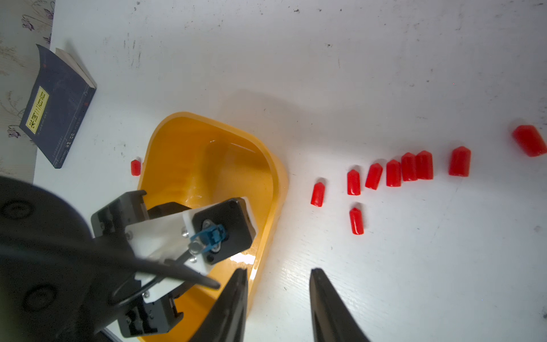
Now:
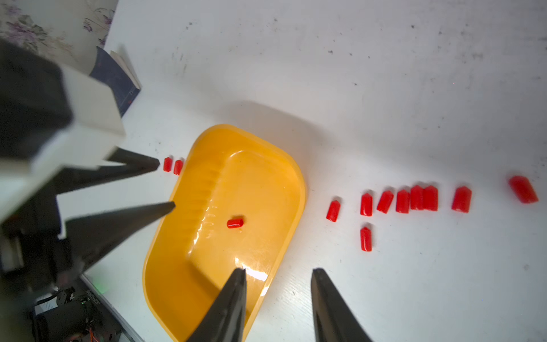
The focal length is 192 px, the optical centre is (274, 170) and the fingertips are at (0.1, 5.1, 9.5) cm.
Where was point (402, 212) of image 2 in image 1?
[394, 185]
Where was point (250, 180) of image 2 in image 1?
[224, 173]
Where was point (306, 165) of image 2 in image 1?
[284, 148]
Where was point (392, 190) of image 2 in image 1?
[380, 162]
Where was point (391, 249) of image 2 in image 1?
[385, 229]
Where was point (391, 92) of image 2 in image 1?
[369, 49]
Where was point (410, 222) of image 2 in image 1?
[404, 196]
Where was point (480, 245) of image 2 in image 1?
[483, 211]
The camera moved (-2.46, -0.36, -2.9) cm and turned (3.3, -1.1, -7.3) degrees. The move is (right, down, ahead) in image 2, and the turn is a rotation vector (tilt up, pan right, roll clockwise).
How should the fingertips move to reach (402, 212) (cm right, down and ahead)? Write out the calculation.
Same point in image 1: (394, 185)
Lens distortion: small
Without the rotation = (394, 185) rotated by (-3.3, 1.1, 7.3) degrees = (397, 212)
Parallax in x = 397 - 402 = -5 px, too small to triangulate
Depth ≈ 20.7 cm
Right of the camera ≈ 13.9 cm
Down from the camera ≈ 4.2 cm
Offset = (right, down, depth) - fingertips = (13.9, 4.2, 20.7) - (0.1, 5.1, 9.5) = (13.8, -0.9, 11.2) cm
Is that point where the fingertips would close? no
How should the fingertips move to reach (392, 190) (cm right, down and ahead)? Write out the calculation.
Same point in image 1: (380, 162)
Lens distortion: small
Without the rotation = (380, 162) rotated by (-3.3, 1.1, 7.3) degrees = (384, 187)
Parallax in x = 384 - 392 = -8 px, too small to triangulate
Depth ≈ 21.5 cm
Right of the camera = (x - centre x) * depth / focal length = (392 - 274) * 21.5 / 192 = 13.2 cm
Down from the camera = (y - centre y) * depth / focal length = (190 - 170) * 21.5 / 192 = 2.2 cm
Offset = (right, down, depth) - fingertips = (13.2, 2.2, 21.5) - (0.1, 5.1, 9.5) = (13.1, -2.9, 12.0) cm
Is that point where the fingertips would close? no
